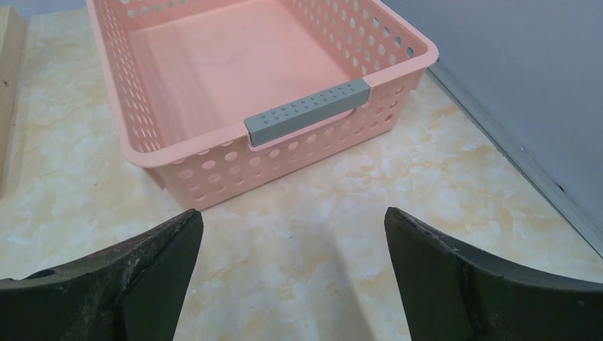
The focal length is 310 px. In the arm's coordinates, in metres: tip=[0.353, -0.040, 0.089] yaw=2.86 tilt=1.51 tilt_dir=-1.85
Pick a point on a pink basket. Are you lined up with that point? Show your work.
Pink basket: at (210, 62)
Going straight down, the gripper lands at: (298, 269)
Error right in the image ≈ -0.099 m
Error up in the image ≈ 0.227 m
Image right, in the arm's axes = (cos(yaw), sin(yaw)) = (cos(2.86), sin(2.86)) = (-0.961, 0.278)
Image up, in the arm's axes = (-sin(yaw), cos(yaw)) = (-0.278, -0.961)
Move = error right × image right + error up × image up = -0.099 × (-0.961, 0.278) + 0.227 × (-0.278, -0.961) = (0.032, -0.246) m
New position = tip + move = (0.353, -0.040) + (0.032, -0.246) = (0.385, -0.286) m
Distance to move = √(0.032² + (-0.246)²) = 0.248 m
Lined up (within 0.02 m)? 0.248 ≥ 0.02, so no
